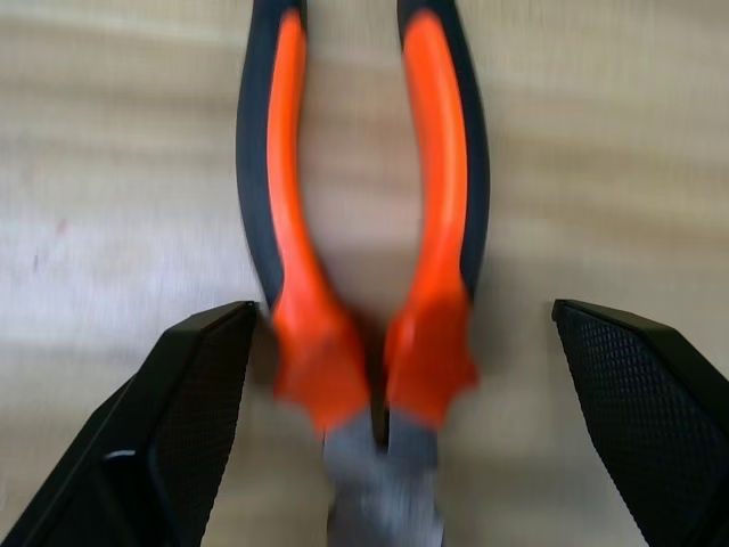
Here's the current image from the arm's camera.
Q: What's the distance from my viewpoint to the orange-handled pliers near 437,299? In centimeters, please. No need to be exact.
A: 9 cm
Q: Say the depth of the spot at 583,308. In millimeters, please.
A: 91 mm
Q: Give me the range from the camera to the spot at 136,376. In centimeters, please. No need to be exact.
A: 7 cm
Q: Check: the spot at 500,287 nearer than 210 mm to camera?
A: yep
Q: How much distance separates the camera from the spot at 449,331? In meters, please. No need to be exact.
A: 0.09 m
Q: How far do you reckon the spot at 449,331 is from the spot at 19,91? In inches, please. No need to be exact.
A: 5 in
